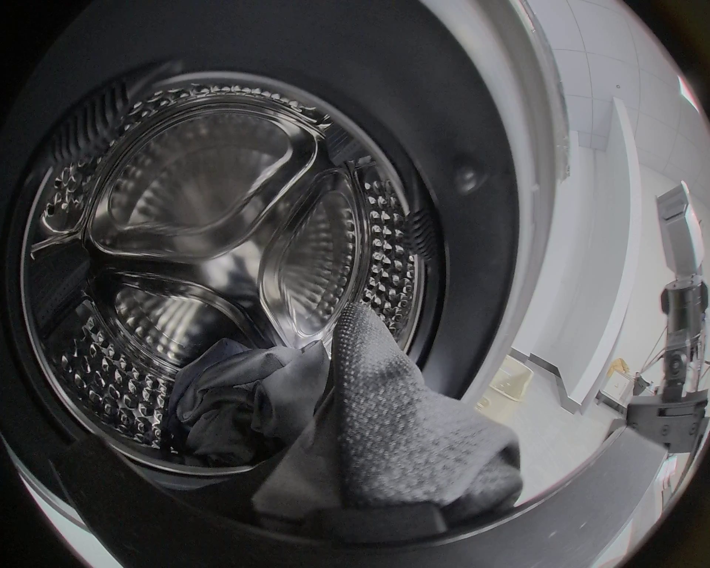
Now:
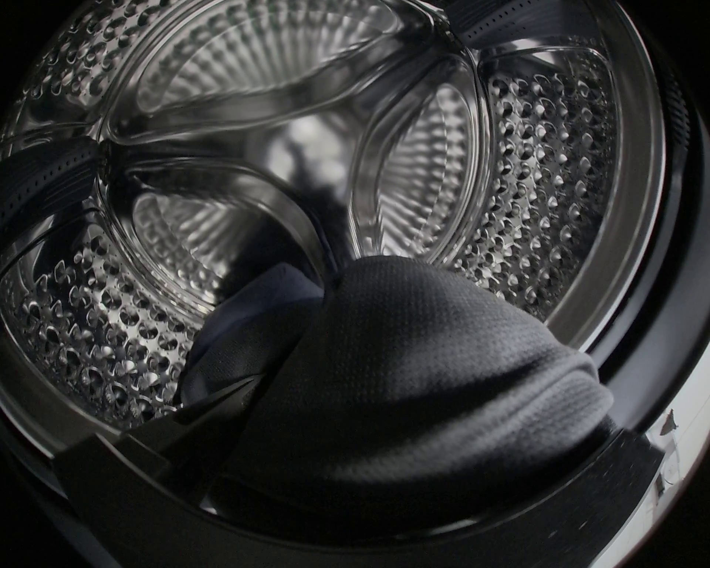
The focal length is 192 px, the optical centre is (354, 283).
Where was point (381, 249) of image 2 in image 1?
[293, 317]
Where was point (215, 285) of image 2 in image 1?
[179, 350]
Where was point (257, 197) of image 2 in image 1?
[204, 296]
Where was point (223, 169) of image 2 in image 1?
[182, 281]
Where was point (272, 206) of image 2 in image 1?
[215, 302]
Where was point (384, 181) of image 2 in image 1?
[283, 277]
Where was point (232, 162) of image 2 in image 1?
[187, 277]
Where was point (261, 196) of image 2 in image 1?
[207, 296]
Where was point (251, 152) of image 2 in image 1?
[198, 272]
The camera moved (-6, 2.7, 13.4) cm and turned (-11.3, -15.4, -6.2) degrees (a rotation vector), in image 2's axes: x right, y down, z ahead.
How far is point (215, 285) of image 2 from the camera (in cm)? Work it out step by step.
Match in image 1: (179, 350)
Lens distortion: too large to triangulate
Estimated depth ≈ 22.2 cm
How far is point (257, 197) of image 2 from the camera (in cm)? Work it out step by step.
Match in image 1: (204, 296)
Lens distortion: too large to triangulate
Estimated depth ≈ 16.0 cm
